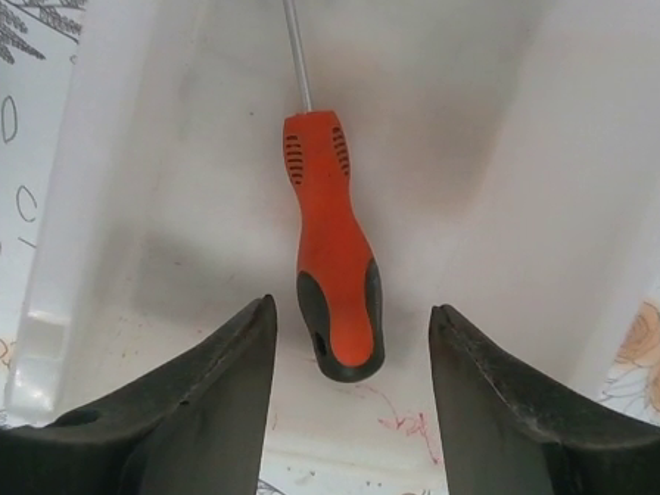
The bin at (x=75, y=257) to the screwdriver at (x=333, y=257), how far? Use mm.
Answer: 82mm
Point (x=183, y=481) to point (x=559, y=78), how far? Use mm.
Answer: 165mm
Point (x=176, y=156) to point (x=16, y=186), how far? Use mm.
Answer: 46mm
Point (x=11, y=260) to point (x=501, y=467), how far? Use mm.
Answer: 161mm
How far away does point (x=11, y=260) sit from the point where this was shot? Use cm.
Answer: 18.0cm
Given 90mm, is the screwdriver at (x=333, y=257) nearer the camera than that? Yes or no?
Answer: No
